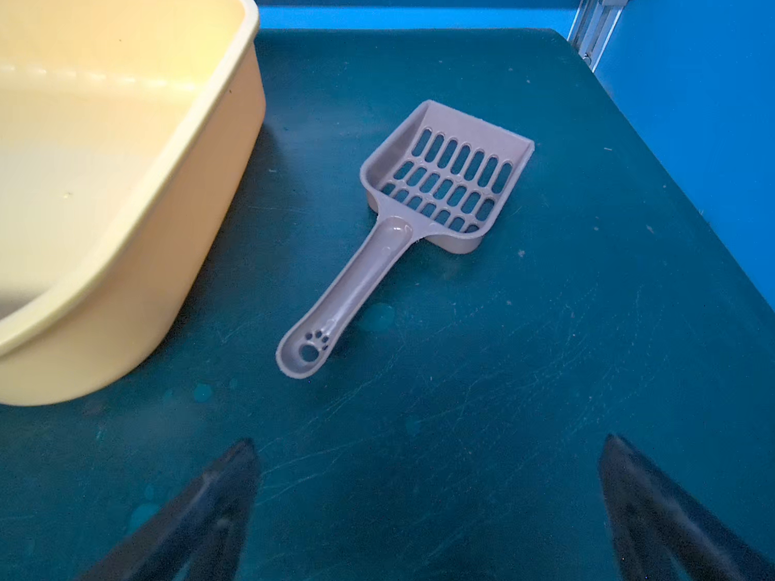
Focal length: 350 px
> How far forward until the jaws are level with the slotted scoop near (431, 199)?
167 millimeters.
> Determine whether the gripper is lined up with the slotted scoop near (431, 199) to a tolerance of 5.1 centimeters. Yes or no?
Yes.
